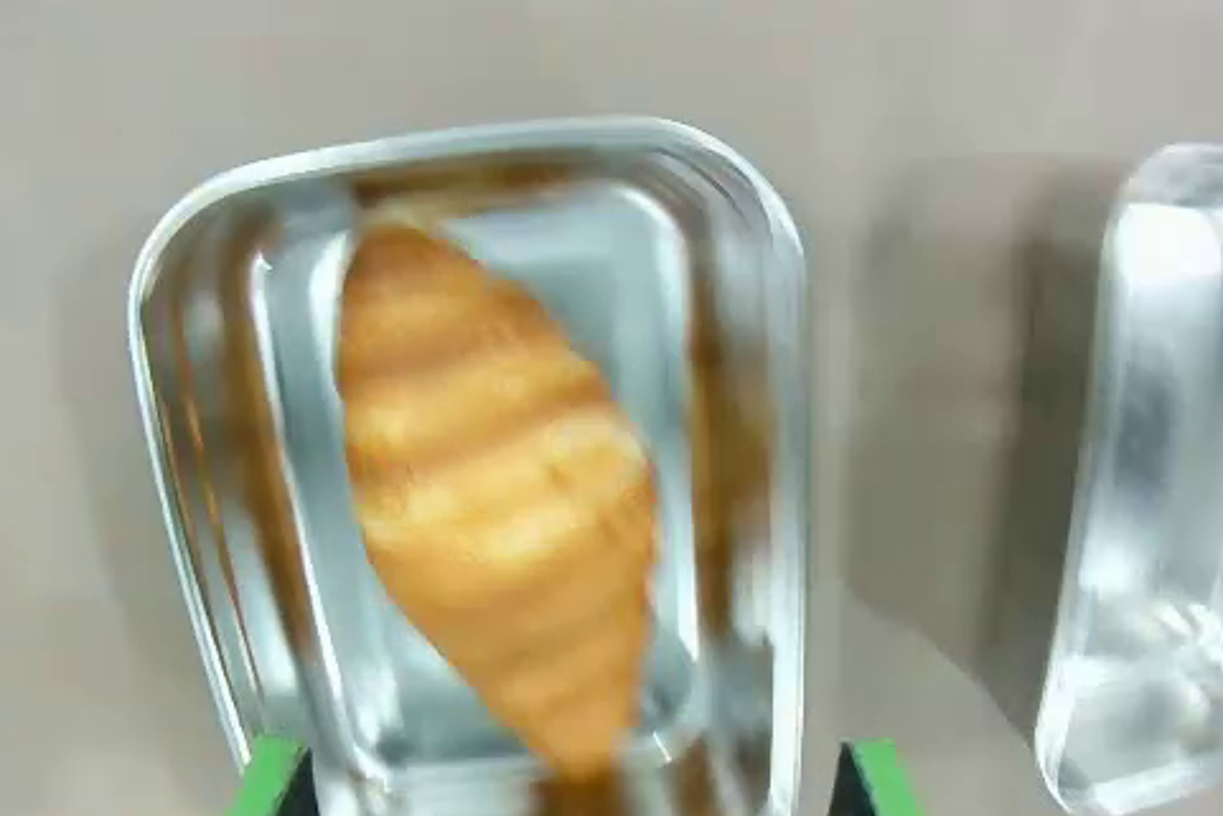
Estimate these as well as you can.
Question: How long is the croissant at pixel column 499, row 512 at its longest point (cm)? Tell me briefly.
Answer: About 11.9 centimeters.

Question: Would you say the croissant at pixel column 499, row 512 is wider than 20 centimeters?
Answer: No

